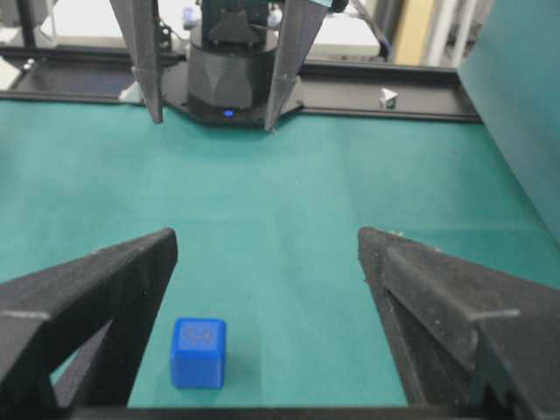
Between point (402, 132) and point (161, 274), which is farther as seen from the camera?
point (402, 132)

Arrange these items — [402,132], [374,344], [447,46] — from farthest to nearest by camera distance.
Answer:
[447,46] → [402,132] → [374,344]

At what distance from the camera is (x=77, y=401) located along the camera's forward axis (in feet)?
0.377

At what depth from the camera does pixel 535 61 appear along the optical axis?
2.220 feet

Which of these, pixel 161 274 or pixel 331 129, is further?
pixel 331 129

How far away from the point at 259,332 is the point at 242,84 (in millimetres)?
358

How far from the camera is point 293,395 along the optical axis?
0.434 metres

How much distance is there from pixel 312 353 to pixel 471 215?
0.282 m

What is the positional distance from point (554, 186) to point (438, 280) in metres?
0.590

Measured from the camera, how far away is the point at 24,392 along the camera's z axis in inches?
3.15

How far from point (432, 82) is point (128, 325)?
2.700 ft

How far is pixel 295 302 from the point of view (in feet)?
1.671

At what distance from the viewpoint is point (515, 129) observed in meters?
0.705

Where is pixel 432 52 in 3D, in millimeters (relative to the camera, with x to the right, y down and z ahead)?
(521, -552, 1888)

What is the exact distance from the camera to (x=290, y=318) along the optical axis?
0.494 meters

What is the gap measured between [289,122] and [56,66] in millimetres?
344

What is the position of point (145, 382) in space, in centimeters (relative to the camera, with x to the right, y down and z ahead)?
(-9.7, 12.3, 42.8)

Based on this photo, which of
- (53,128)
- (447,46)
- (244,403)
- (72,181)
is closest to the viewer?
(244,403)

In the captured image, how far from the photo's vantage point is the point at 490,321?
86mm

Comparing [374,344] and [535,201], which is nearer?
[374,344]

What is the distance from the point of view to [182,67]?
2.604 ft

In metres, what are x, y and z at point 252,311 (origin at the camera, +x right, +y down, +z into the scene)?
(-0.020, 0.080, 0.495)

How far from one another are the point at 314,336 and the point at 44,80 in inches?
21.04
